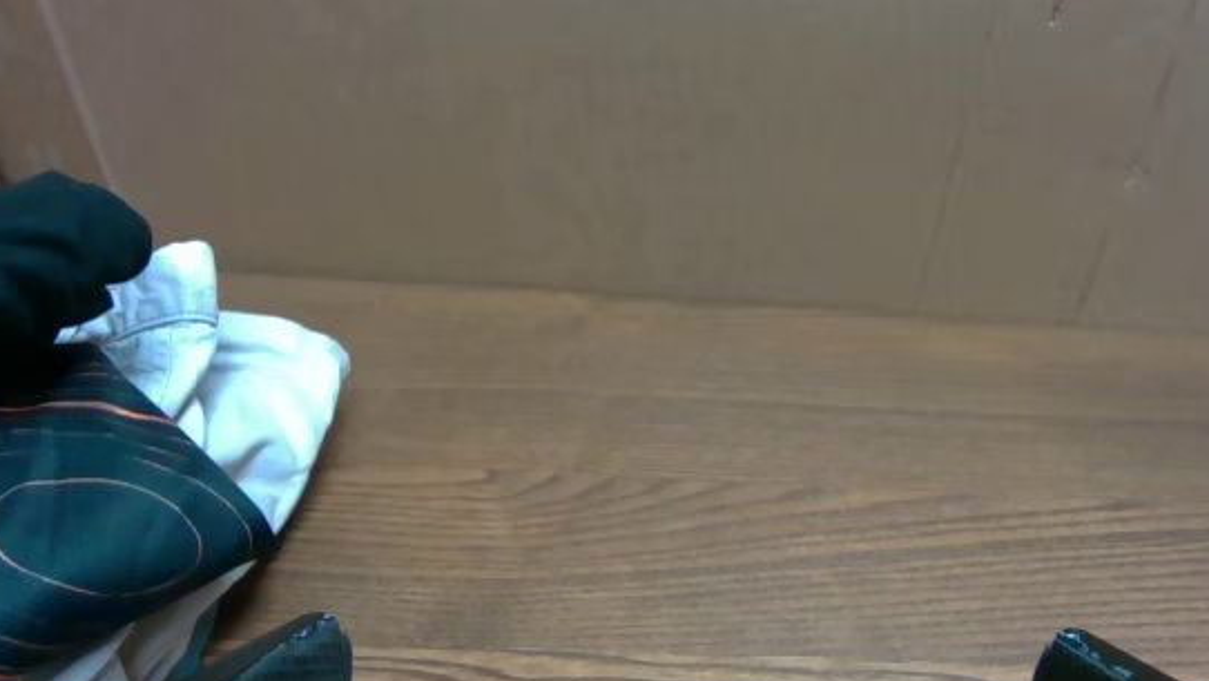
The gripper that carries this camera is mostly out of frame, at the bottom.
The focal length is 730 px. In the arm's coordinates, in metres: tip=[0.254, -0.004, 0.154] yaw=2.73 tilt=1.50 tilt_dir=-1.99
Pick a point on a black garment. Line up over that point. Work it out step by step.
Black garment: pixel (123, 521)
Going straight down, the gripper lands: below the picture
Gap right in the picture ≈ -0.158 m
Gap up in the picture ≈ 0.096 m
Picture right, in the arm's axes = (cos(yaw), sin(yaw)) = (cos(2.73), sin(2.73)) = (-0.916, 0.400)
Picture up, in the arm's axes = (-sin(yaw), cos(yaw)) = (-0.400, -0.916)
Move = gap right * picture right + gap up * picture up = -0.158 * (-0.916, 0.400) + 0.096 * (-0.400, -0.916) = (0.106, -0.151) m
Goal = tip + move = (0.254, -0.004) + (0.106, -0.151) = (0.360, -0.155) m
Distance to move = sqrt(0.106^2 + (-0.151)^2) = 0.184 m
Lined up to begin with (within 0.02 m)? 0.184 >= 0.02, so no
